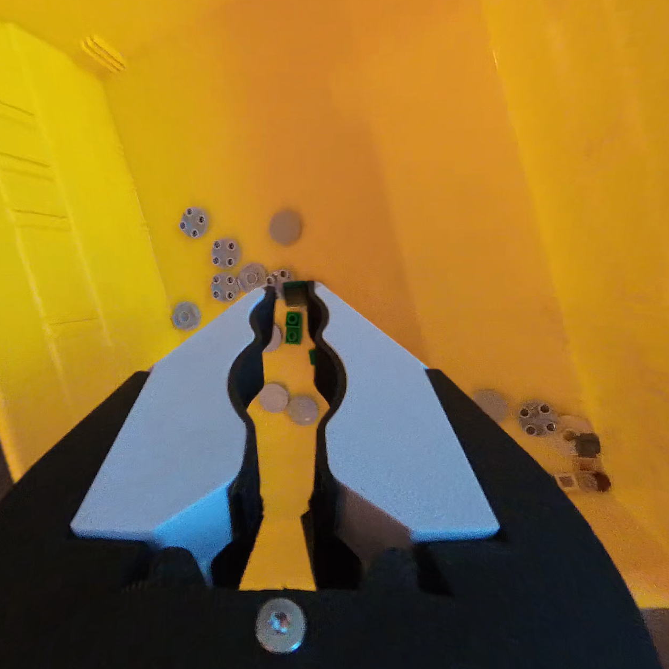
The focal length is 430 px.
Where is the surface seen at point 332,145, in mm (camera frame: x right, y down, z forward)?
(-3, -89, 199)

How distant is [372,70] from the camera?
191mm

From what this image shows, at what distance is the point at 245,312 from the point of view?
0.374 ft

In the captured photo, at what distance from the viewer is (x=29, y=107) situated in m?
0.169

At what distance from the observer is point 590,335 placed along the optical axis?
0.172m

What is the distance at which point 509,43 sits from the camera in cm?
16.6

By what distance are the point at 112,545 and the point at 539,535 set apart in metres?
0.063

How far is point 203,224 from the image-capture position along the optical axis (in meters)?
0.213

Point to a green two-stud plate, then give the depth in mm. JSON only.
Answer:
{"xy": [293, 327], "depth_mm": 198}

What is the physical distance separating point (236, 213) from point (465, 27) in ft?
0.417

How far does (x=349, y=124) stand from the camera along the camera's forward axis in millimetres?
196

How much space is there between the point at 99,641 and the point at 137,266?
0.194 metres

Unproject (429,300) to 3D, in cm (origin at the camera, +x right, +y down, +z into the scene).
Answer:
(4.1, -1.6, 20.1)

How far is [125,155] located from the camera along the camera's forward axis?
0.716ft
